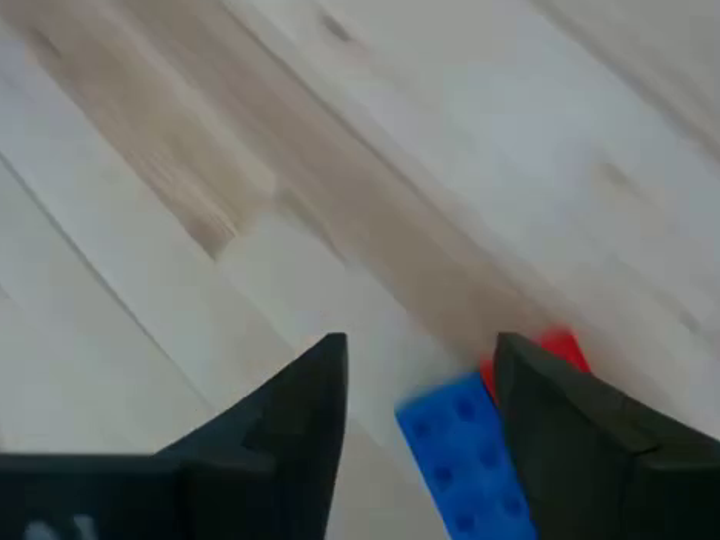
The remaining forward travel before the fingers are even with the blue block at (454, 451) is 3.7 cm.
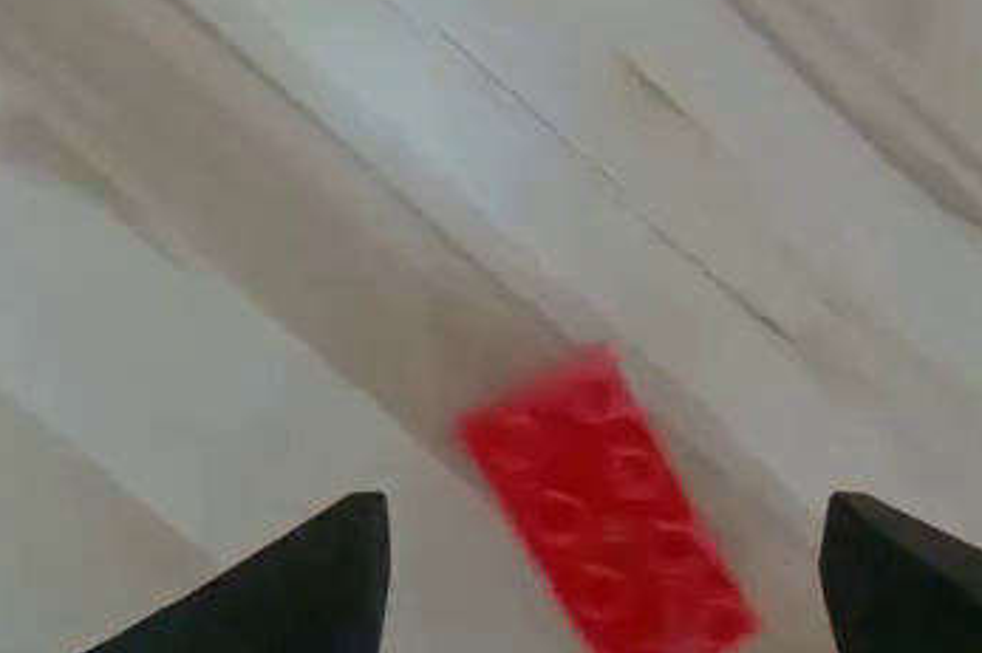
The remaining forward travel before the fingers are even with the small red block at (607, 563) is 5.1 cm.
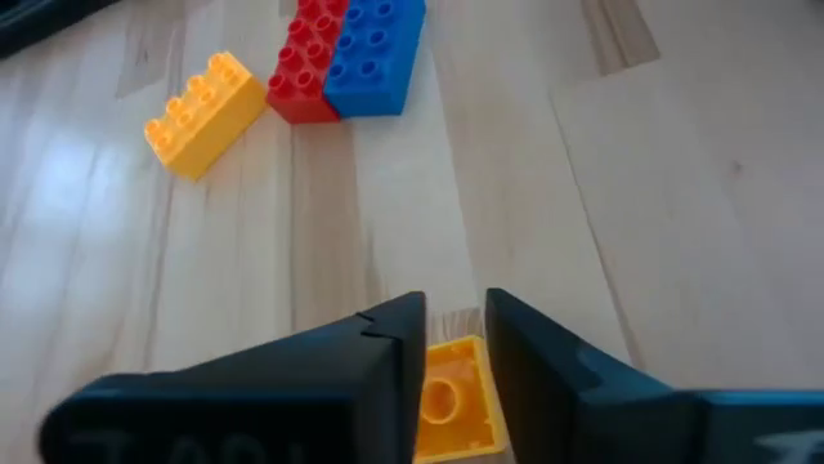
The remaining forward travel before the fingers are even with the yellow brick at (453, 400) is 1.2 cm.
